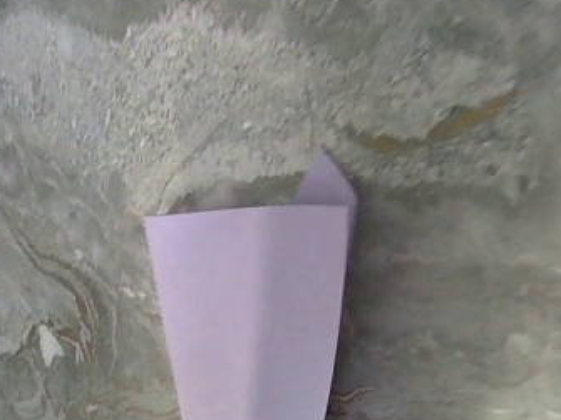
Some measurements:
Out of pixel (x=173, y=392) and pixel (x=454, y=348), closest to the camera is pixel (x=454, y=348).
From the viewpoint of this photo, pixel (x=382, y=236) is 145mm away.
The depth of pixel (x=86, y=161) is 233mm.
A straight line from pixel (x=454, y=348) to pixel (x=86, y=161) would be 150mm long.
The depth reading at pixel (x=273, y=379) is 171mm.
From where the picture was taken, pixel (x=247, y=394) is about 178mm away.
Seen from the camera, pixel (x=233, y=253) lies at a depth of 175mm.
